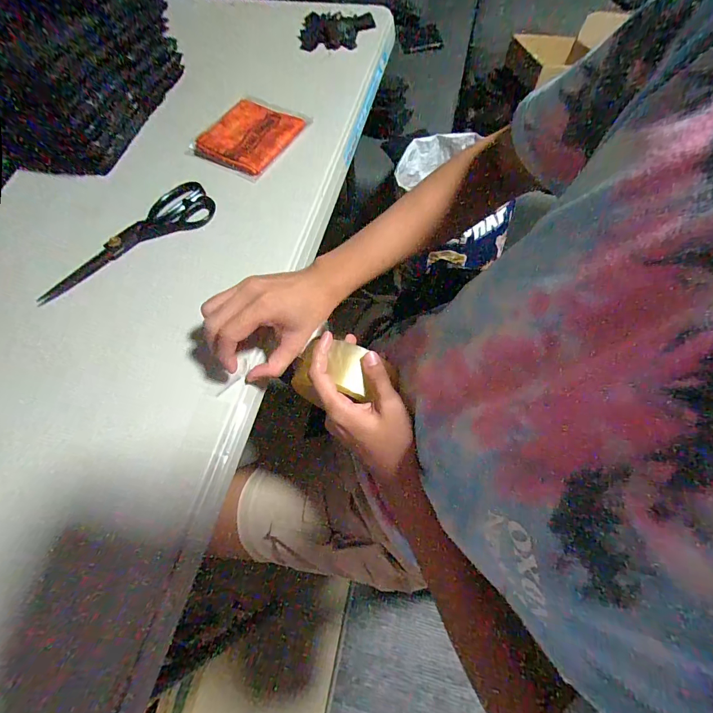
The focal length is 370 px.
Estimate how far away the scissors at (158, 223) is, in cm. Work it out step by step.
Edge pixels: (37, 299), (216, 210)
Physical size parallel to the image plane ~ 25.6 cm
Apparent size = sqrt((216 - 37)**2 + (299 - 210)**2) = 200 px
Distance from the camera = focal length * physical size / apparent size = 370 * 25.6 / 200 = 47.4 cm
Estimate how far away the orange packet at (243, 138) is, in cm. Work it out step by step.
Edge pixels: (192, 149), (307, 122)
Physical size parallel to the image plane ~ 17.3 cm
Apparent size = sqrt((307 - 192)**2 + (149 - 122)**2) = 118 px
Distance from the camera = focal length * physical size / apparent size = 370 * 17.3 / 118 = 54.2 cm
